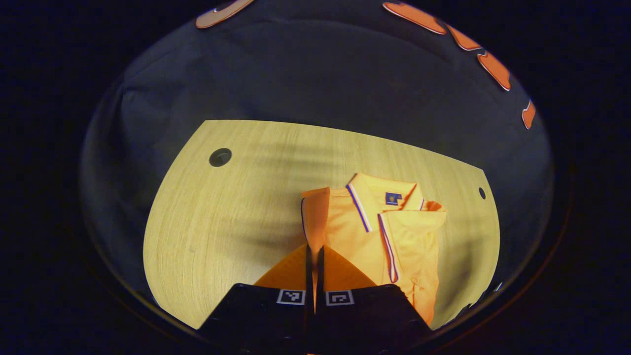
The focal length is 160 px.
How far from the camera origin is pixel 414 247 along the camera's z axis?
0.763 ft

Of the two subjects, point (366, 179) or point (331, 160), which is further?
point (331, 160)

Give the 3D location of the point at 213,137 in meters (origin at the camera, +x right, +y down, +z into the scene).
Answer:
(-0.276, -0.135, 0.347)

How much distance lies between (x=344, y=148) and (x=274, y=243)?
0.911 ft

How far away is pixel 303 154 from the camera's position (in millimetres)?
342

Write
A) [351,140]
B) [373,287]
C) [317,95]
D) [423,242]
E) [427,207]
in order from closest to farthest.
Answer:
[373,287] < [423,242] < [427,207] < [317,95] < [351,140]

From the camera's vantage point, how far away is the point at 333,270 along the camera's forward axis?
0.10m

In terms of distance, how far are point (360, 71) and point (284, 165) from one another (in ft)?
0.91

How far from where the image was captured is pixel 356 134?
0.40m

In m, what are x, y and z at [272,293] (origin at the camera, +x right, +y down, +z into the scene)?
(-0.022, 0.067, 0.061)

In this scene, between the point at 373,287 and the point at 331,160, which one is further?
the point at 331,160

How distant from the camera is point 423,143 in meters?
0.38

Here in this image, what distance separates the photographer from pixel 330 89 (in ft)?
0.96

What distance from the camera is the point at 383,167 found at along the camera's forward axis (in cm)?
35.0

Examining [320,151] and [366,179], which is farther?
[320,151]

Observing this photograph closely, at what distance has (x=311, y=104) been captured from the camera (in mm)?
344

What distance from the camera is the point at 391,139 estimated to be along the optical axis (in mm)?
409

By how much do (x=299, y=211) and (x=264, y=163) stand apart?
5.35 inches

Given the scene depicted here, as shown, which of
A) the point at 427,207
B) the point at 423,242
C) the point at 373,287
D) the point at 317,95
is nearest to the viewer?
the point at 373,287

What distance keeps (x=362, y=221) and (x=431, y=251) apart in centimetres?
18.7

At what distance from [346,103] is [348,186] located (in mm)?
218

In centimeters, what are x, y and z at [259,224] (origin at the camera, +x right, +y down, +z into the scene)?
(-9.5, 8.4, 24.8)

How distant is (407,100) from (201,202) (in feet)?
1.65
